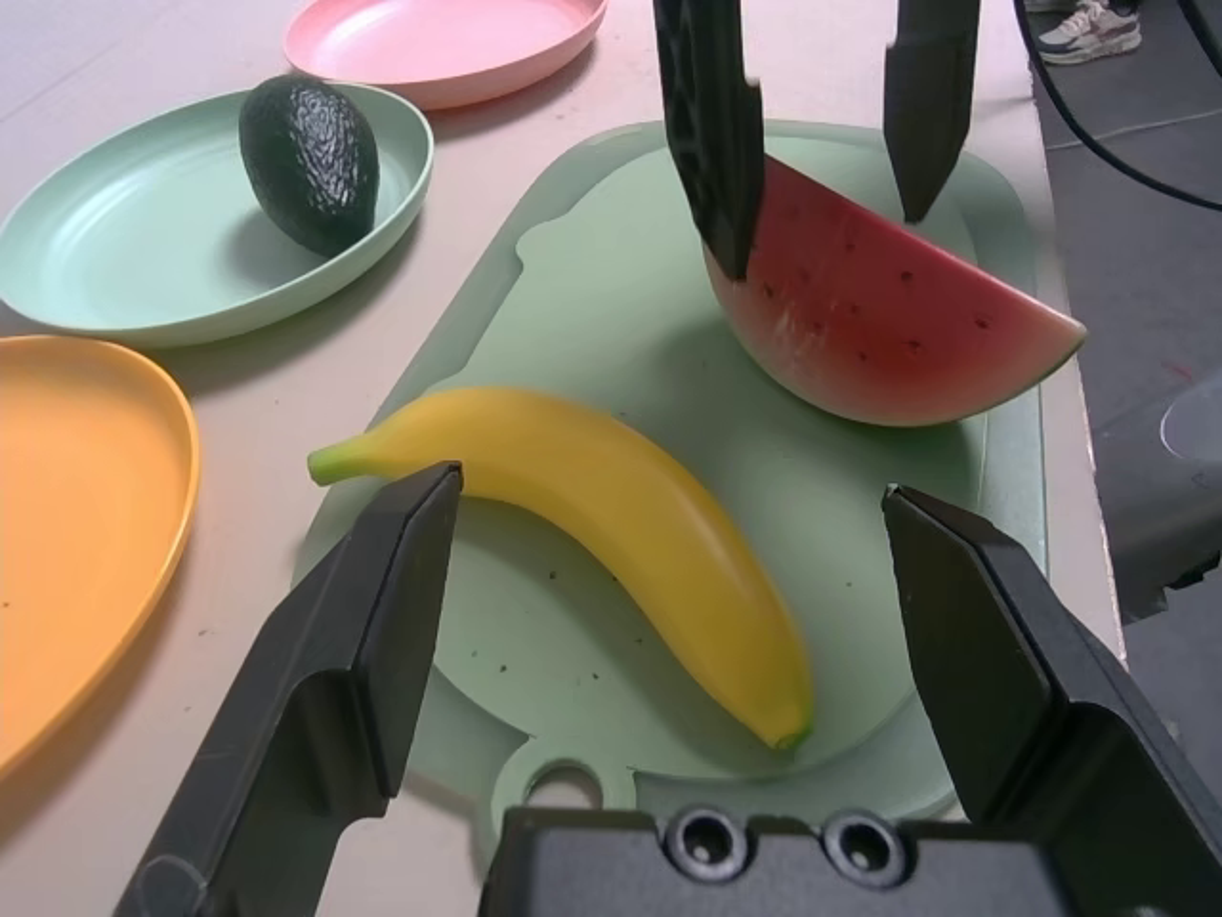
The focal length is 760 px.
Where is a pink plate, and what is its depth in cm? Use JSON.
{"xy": [443, 52], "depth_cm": 44.2}
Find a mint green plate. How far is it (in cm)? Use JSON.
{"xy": [146, 247], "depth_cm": 33.3}
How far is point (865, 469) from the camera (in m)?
0.22
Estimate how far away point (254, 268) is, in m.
0.32
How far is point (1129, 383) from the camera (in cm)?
103.1
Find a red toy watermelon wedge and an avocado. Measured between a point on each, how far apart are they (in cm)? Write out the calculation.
Red toy watermelon wedge: pixel (871, 323), depth ≈ 20.5 cm
Avocado: pixel (308, 142), depth ≈ 30.1 cm
Offset in the image plane ≈ 21.3 cm
Depth offset = 30.1 - 20.5 = 9.6 cm
Total distance = √(offset in the image plane² + depth offset²) = √(21.3² + 9.6²) = 23.4 cm
